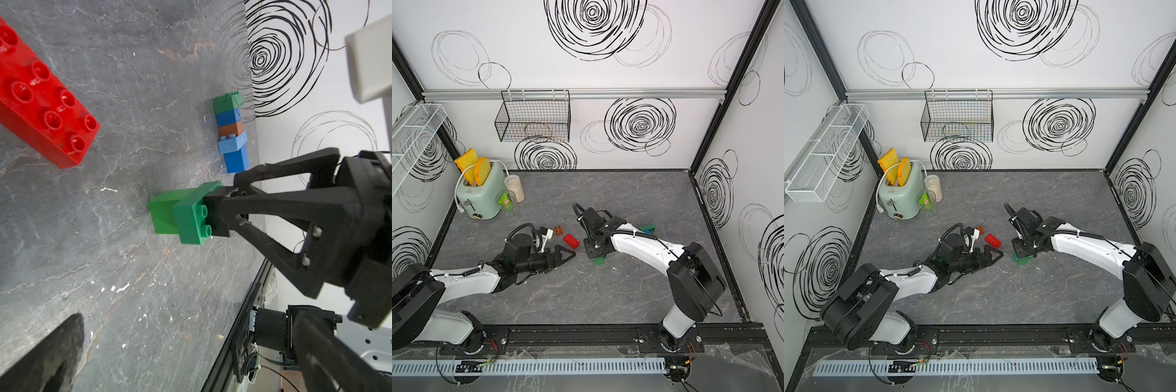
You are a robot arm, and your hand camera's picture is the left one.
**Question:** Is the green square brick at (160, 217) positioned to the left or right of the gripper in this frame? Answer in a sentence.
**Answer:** Compared with the jaws, the green square brick at (160, 217) is off to the left.

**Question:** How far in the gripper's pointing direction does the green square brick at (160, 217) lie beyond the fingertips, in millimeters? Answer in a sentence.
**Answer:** Ignoring sideways offset, the green square brick at (160, 217) is ahead of the fingertips along the gripper's pointing direction by 111 mm.

